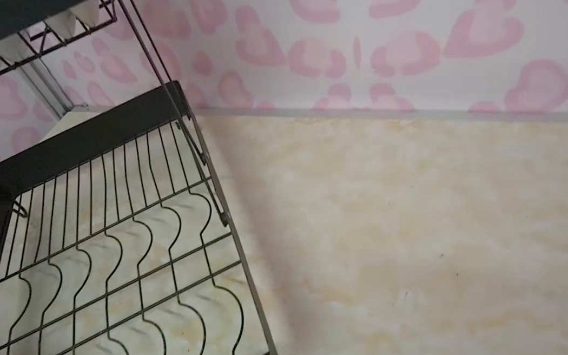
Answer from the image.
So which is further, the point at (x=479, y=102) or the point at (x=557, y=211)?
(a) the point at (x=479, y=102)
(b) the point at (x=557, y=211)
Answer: (a) the point at (x=479, y=102)
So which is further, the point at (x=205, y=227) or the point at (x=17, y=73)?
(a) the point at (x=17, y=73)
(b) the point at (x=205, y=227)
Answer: (a) the point at (x=17, y=73)
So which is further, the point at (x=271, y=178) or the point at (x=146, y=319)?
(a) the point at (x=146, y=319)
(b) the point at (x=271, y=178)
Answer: (b) the point at (x=271, y=178)
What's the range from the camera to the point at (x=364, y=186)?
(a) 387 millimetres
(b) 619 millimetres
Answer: (a) 387 millimetres
